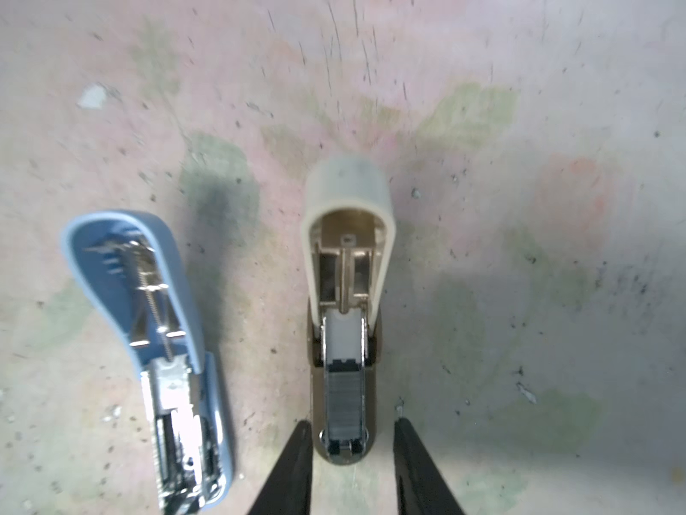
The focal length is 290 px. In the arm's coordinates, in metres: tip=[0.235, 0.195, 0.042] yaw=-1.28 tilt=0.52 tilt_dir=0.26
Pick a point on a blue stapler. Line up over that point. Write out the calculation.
Blue stapler: pixel (162, 355)
Where the gripper would land: (345, 412)
Offset right in the picture: about -0.069 m
Offset up in the picture: about 0.022 m
Picture right, in the arm's axes = (cos(yaw), sin(yaw)) = (cos(-1.28), sin(-1.28)) = (0.287, -0.958)
Picture up, in the arm's axes = (-sin(yaw), cos(yaw)) = (0.958, 0.287)
Move = offset right * picture right + offset up * picture up = -0.069 * (0.287, -0.958) + 0.022 * (0.958, 0.287) = (0.001, 0.072) m
New position = tip + move = (0.235, 0.195) + (0.001, 0.072) = (0.236, 0.267) m
Distance to move = sqrt(0.001^2 + 0.072^2) = 0.072 m
Lined up already (within 0.02 m)? 0.072 >= 0.02, so no
